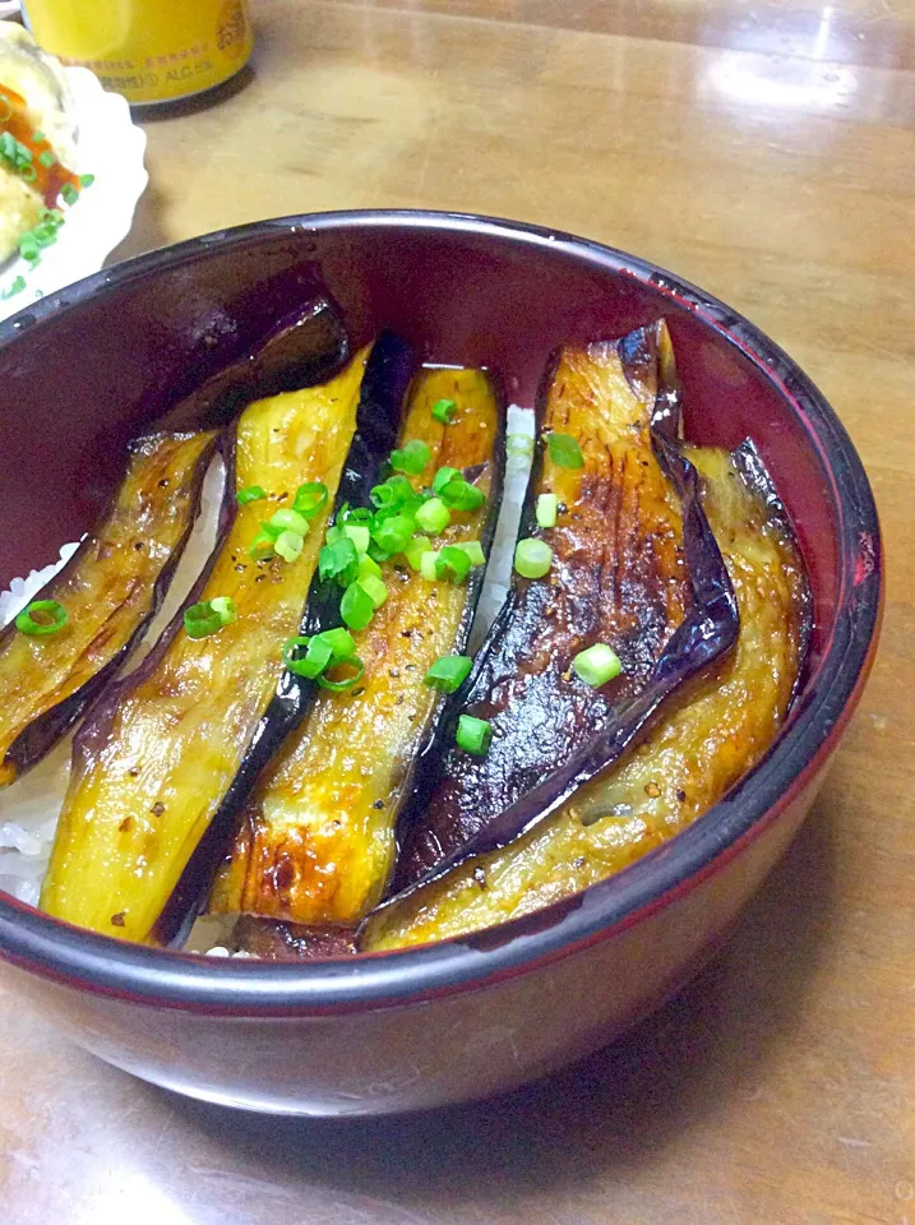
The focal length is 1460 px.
the grilled eggplant slice at pixel (195, 682) further than 12 in from cam
(yes/no)
Answer: No.
the depth at pixel (259, 780) (inches)?
Answer: 8.5
What is the Euclidean distance between the grilled eggplant slice at pixel (195, 682) and pixel (179, 282) (inches)?
Answer: 3.1
